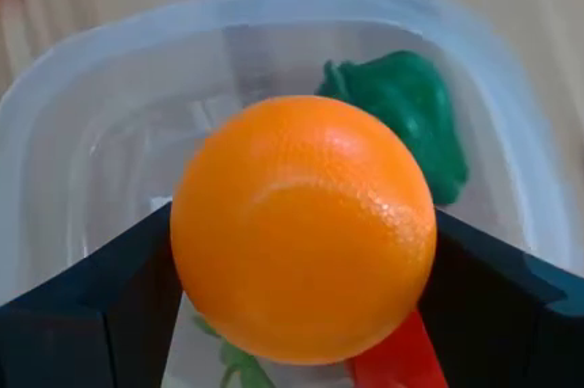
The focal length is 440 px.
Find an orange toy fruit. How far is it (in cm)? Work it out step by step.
Location: (304, 225)
Opposite edges: (215, 130), (391, 331)
Apparent span = √((391 − 215)² + (331 − 130)²) = 267 px
True span ≈ 4.8 cm
Depth = focal length × true span ÷ apparent span = 440 × 4.8 ÷ 267 = 7.9 cm
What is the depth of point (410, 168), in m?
0.080
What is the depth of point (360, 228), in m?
0.072
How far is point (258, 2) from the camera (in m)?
0.174
